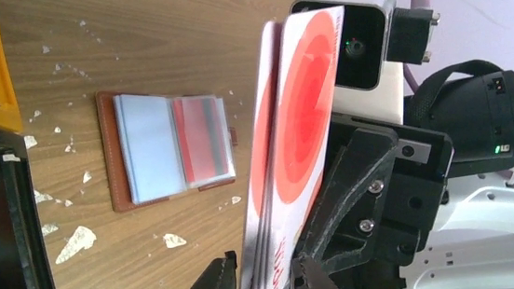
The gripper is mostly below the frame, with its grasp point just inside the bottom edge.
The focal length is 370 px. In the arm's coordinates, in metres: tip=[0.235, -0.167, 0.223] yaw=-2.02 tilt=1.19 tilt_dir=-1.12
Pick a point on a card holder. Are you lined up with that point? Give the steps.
Card holder: pixel (163, 147)
Spot straight below the gripper: (257, 278)
Error right in the image ≈ 0.136 m, after correcting for the viewing angle (in raw pixels, the point is left of the landing spot)
Error up in the image ≈ 0.122 m
Image right, in the arm's axes = (cos(yaw), sin(yaw)) = (cos(-2.02), sin(-2.02)) = (-0.434, -0.901)
Image up, in the arm's axes = (-sin(yaw), cos(yaw)) = (0.901, -0.434)
Move = error right × image right + error up × image up = 0.136 × (-0.434, -0.901) + 0.122 × (0.901, -0.434) = (0.051, -0.175) m
Goal = tip + move = (0.235, -0.167) + (0.051, -0.175) = (0.286, -0.342) m
Length of the move = √(0.051² + (-0.175)²) = 0.182 m
Lined up (within 0.02 m)? 0.182 ≥ 0.02, so no
